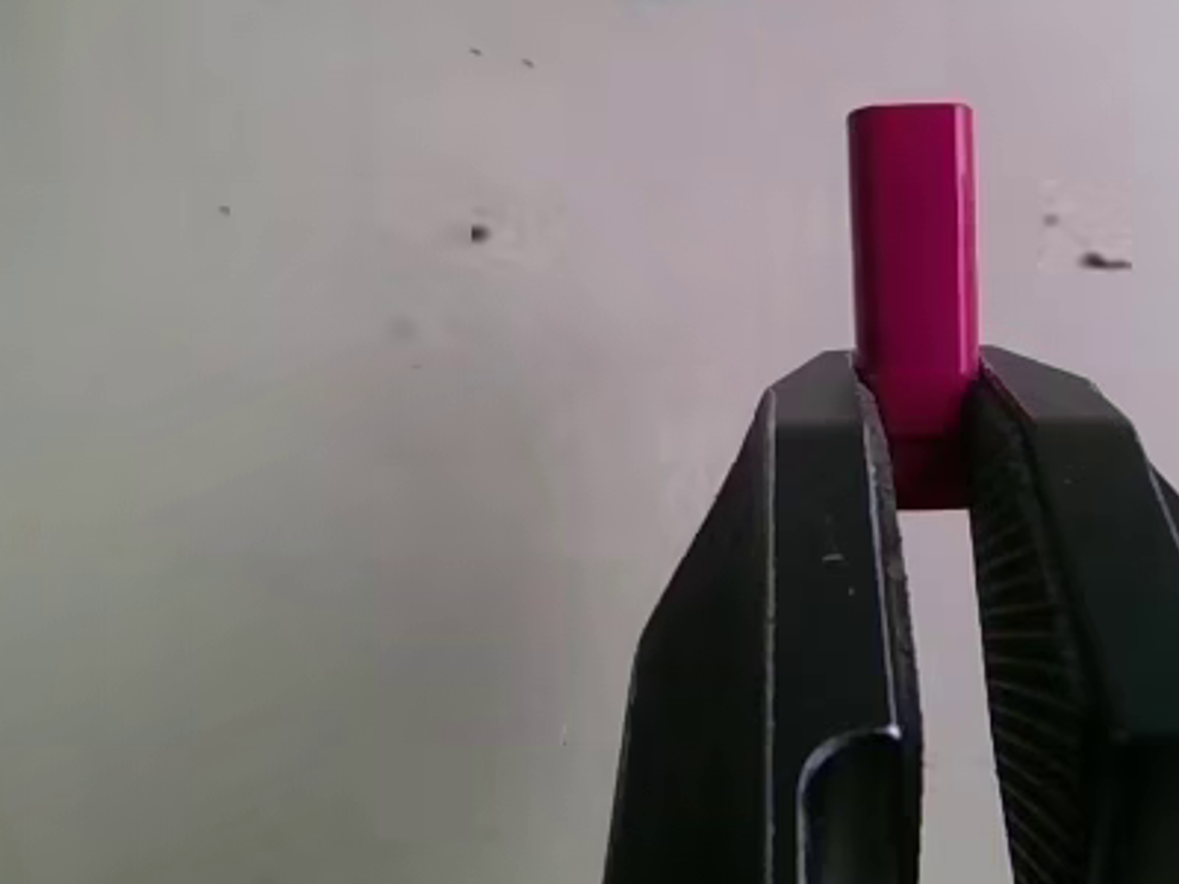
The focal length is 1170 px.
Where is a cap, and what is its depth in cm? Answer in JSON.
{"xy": [912, 260], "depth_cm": 9.4}
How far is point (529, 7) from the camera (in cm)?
13.7
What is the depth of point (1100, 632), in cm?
6.4
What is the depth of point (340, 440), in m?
0.124
